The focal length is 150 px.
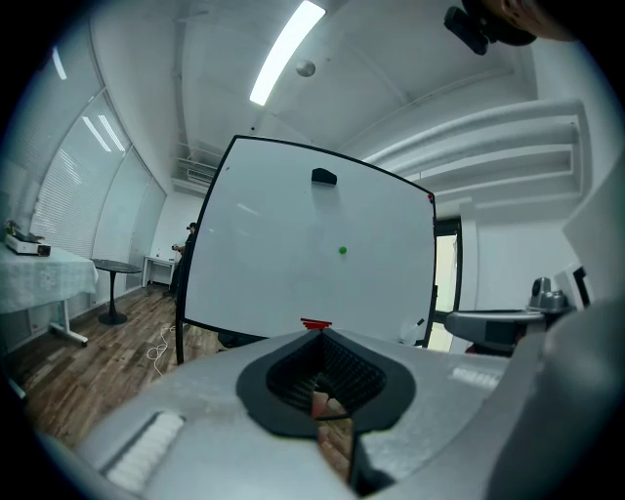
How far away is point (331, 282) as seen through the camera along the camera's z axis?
58.6 cm

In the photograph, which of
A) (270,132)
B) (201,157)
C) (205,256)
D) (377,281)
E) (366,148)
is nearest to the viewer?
(205,256)

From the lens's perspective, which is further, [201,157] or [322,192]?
[201,157]

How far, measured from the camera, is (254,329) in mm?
513

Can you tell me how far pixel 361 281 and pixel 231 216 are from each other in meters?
0.607

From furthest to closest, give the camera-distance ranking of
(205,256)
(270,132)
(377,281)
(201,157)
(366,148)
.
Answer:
(201,157) → (270,132) → (366,148) → (377,281) → (205,256)

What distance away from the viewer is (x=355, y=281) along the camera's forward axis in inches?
23.79

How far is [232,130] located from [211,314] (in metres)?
2.973

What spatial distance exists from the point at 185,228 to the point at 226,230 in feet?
13.579

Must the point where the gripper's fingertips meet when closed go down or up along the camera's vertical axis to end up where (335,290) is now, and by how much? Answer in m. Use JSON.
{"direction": "down", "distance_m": 0.103}

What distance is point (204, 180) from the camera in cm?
306.6

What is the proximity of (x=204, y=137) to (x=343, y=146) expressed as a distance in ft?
8.775

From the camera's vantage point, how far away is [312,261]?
1.911ft

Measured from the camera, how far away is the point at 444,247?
1137 millimetres

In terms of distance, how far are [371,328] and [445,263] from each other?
1156 mm

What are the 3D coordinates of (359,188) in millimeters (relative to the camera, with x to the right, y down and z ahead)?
(214, -304, 659)

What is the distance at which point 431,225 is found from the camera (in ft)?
2.377

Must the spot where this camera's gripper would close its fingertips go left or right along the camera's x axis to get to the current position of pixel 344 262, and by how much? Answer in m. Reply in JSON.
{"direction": "right", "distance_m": 0.113}

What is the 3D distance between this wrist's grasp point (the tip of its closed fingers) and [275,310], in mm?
486

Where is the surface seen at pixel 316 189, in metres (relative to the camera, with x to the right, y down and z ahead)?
(0.007, -0.275, 0.620)

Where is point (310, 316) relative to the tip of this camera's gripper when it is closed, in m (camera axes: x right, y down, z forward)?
(-0.029, 0.204, 0.446)

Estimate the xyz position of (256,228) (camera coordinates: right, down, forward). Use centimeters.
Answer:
(-23.4, -9.6, 55.7)

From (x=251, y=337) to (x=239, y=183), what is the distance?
64.5 centimetres

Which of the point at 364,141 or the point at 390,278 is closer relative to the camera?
the point at 390,278

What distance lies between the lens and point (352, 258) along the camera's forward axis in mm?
613

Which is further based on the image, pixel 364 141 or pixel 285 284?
pixel 364 141

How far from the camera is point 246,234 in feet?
1.796
